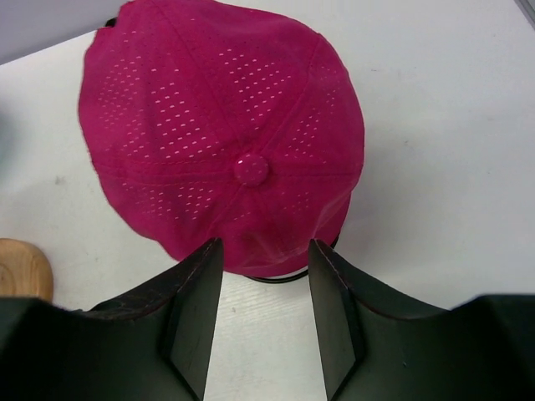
Relative to my gripper, is the pink cap on the left or the right? left
Depth estimate for the pink cap, please. 0.144 m
